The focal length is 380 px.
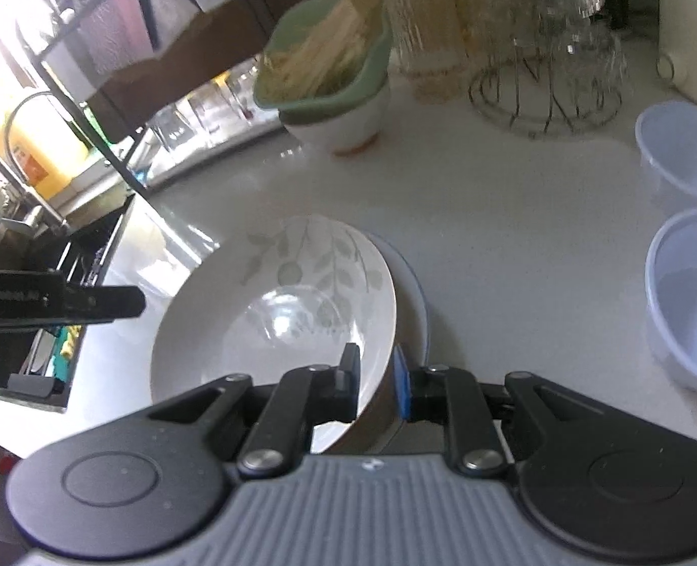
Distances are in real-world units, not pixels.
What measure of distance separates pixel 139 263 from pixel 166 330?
212 mm

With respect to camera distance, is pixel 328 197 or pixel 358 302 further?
pixel 328 197

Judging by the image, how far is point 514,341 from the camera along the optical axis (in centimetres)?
21.3

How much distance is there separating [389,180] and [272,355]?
0.183 m

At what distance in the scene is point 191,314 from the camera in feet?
0.908

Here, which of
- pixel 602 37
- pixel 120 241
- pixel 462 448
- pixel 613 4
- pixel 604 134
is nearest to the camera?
pixel 462 448

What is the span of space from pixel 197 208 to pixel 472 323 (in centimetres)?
35.3

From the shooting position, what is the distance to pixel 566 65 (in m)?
0.235

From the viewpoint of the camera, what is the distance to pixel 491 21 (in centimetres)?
28.4

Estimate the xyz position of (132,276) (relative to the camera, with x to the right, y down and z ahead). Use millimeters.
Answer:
(-270, -4, 410)

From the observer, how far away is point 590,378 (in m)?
0.181

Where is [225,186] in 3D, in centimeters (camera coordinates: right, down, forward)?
(-15.1, -11.6, 42.8)

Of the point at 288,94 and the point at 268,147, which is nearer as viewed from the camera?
the point at 288,94

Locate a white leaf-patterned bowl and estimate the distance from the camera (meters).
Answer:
[277,313], 0.276 meters

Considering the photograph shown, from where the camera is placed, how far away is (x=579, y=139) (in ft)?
0.890

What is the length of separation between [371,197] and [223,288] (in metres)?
0.149

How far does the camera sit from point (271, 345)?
26.9cm

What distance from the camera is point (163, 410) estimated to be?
7.1 cm
